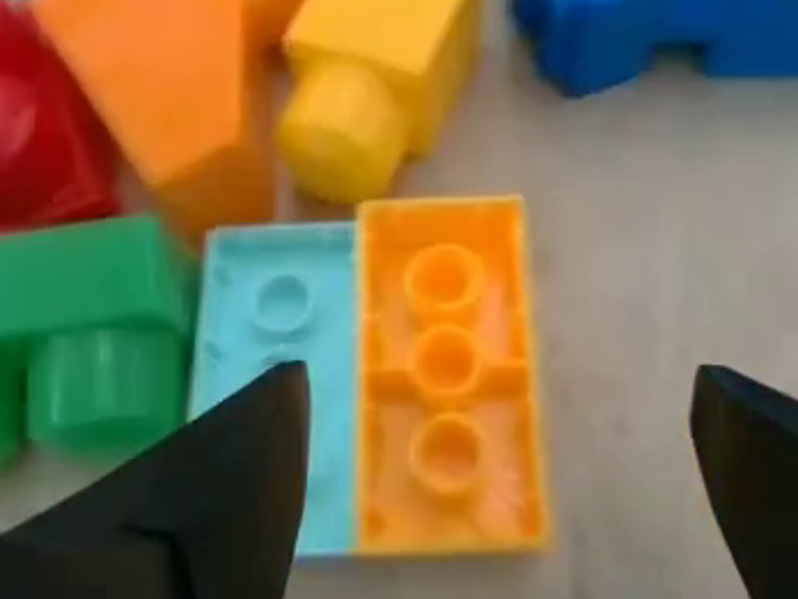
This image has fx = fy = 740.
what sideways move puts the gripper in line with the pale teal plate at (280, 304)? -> It's 0.04 metres left.
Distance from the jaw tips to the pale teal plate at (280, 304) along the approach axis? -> 0.04 metres forward.
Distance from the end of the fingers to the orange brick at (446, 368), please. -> It's 0.03 metres.
